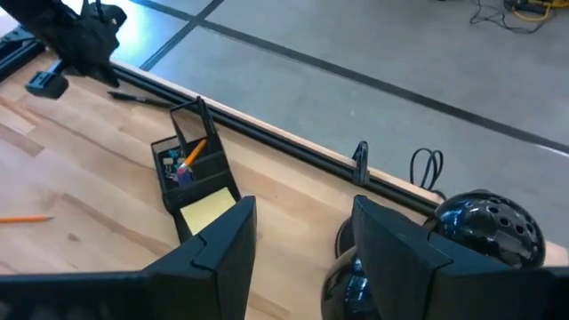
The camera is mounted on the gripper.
Tell me how much more distant the surface at (453,181) is than the surface at (517,206).
1.331 m
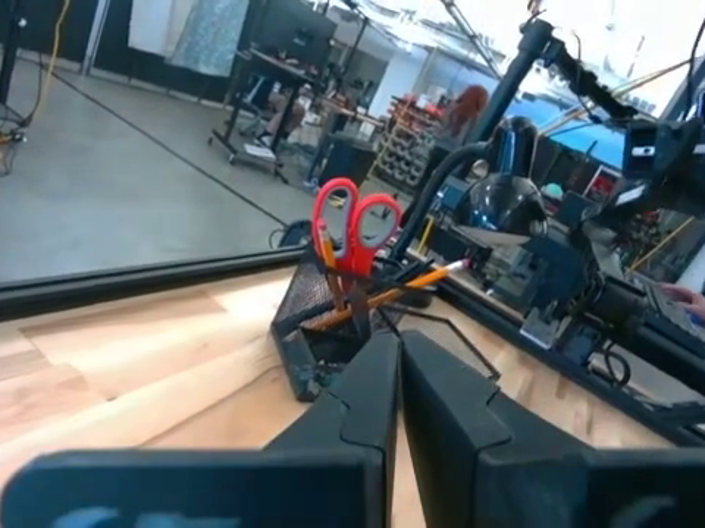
Tell me how much more distant the surface at (99,65) is than the surface at (630,320).
3.536 m
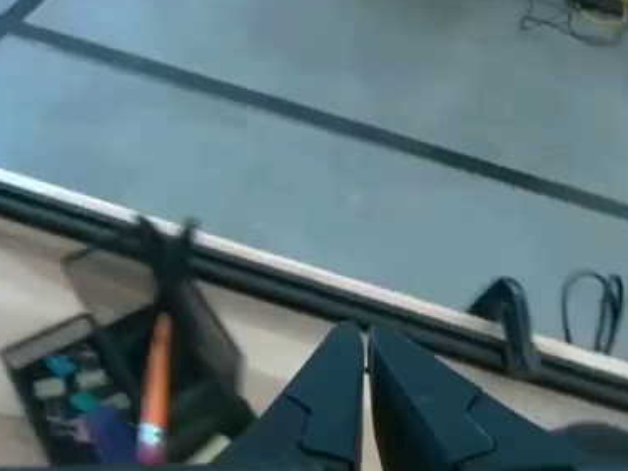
Tell me how much more distant the surface at (568,22) is than the surface at (400,151).
0.626 m
